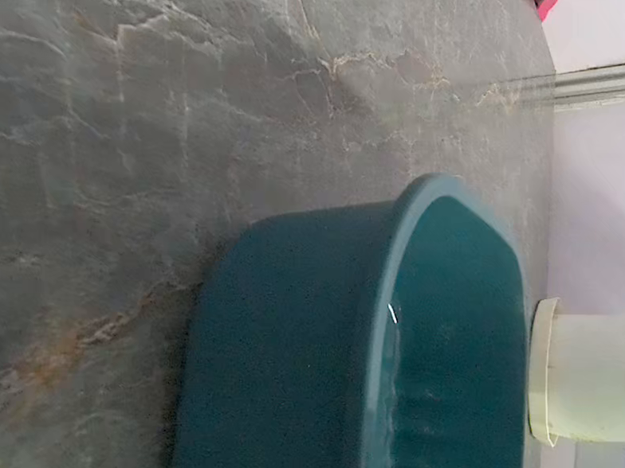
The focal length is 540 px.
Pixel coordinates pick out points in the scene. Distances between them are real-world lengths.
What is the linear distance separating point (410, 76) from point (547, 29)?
0.479 m

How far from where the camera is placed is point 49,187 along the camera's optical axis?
4.64 inches

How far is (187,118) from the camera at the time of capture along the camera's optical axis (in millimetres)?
152

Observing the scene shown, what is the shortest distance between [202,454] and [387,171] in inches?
6.61

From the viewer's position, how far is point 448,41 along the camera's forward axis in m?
0.342

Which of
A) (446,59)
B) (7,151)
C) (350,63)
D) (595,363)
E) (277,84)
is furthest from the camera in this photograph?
(595,363)

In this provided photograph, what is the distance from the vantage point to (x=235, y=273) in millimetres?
144

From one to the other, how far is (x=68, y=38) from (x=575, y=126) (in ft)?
2.567

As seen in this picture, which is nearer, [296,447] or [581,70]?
[296,447]

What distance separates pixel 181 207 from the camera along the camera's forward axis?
15.0 centimetres

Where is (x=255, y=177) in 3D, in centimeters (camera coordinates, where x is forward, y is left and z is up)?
(17.7, 1.8, 1.7)

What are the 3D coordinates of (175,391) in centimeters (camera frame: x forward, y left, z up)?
(14.7, 3.7, -4.1)

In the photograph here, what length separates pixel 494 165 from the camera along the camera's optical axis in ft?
1.470

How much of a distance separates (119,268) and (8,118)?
4.0 cm

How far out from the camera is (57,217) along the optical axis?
119mm

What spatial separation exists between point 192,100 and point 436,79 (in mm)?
204

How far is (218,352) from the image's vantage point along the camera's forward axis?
5.34 inches

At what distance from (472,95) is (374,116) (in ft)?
0.550

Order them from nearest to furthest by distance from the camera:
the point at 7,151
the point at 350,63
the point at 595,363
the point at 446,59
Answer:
the point at 7,151
the point at 350,63
the point at 446,59
the point at 595,363

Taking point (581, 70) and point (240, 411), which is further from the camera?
point (581, 70)

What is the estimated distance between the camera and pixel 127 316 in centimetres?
13.5

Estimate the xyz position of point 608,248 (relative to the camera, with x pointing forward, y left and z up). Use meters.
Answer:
(0.731, -0.407, -0.020)

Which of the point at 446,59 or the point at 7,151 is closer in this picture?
the point at 7,151
